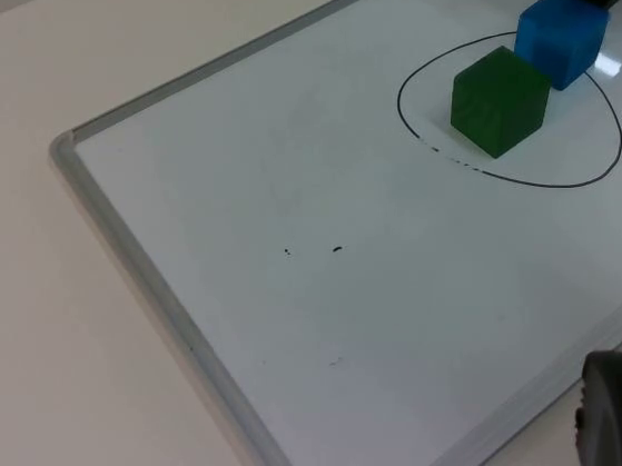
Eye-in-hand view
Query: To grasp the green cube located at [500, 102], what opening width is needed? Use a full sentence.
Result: The green cube located at [500, 102] is approximately 2.9 in in width.
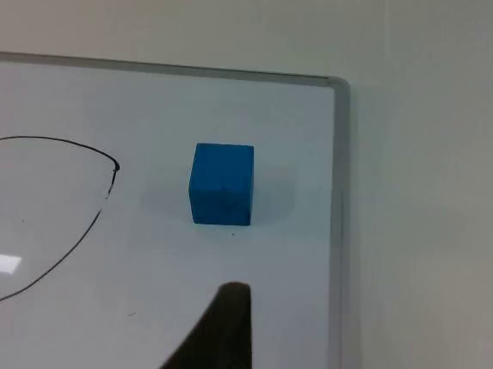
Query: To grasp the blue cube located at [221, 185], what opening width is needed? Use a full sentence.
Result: The blue cube located at [221, 185] is approximately 2.0 in in width.
